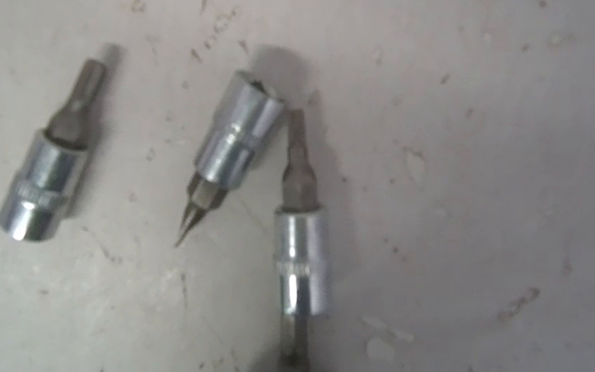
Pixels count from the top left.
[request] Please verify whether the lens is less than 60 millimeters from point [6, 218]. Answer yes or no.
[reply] no
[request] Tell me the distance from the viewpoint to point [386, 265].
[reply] 94 millimeters
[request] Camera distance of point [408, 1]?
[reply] 82 millimeters
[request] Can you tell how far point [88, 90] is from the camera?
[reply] 86 millimeters
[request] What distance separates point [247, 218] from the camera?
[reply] 93 millimeters
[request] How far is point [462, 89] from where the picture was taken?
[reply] 85 millimeters
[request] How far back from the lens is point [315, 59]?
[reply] 85 millimeters
